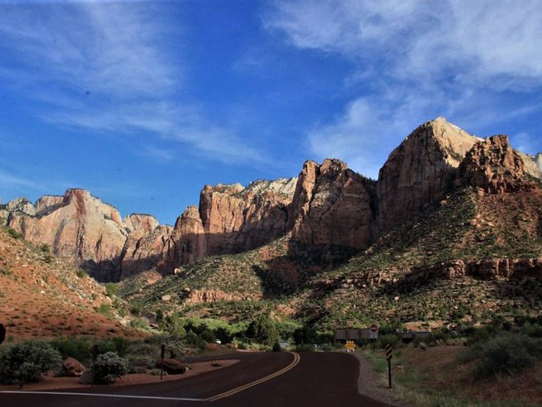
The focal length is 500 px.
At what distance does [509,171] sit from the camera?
7738cm

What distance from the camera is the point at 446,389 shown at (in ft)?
56.1

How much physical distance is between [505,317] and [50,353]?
4375 cm

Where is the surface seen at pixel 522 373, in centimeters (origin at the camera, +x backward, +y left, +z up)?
(-1591, -808, -546)

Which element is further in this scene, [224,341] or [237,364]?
[224,341]

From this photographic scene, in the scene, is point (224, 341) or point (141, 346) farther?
point (224, 341)

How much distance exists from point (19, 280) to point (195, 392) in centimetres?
3231

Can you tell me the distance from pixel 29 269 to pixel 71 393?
33450 mm

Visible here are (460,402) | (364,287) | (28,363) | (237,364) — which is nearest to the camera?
(460,402)

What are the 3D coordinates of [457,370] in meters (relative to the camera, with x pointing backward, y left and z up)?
(-20.25, -7.61, -6.80)

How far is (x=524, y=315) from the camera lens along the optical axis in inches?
1861

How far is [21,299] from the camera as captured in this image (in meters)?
37.8

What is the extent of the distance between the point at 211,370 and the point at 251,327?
140ft

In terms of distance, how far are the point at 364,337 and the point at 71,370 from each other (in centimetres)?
4011

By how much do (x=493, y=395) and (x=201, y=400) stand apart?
8521 mm

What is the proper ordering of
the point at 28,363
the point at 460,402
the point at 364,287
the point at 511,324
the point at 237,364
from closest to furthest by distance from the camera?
the point at 460,402 < the point at 28,363 < the point at 237,364 < the point at 511,324 < the point at 364,287

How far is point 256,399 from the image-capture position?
14.3 meters

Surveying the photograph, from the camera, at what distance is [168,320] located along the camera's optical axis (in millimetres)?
64162

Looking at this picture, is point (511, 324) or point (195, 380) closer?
point (195, 380)

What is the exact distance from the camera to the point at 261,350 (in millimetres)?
56519

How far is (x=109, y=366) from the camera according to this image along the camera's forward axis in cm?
1864

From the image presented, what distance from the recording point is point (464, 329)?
151 ft

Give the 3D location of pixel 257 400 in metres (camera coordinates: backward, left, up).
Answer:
(-14.11, 0.37, -5.52)
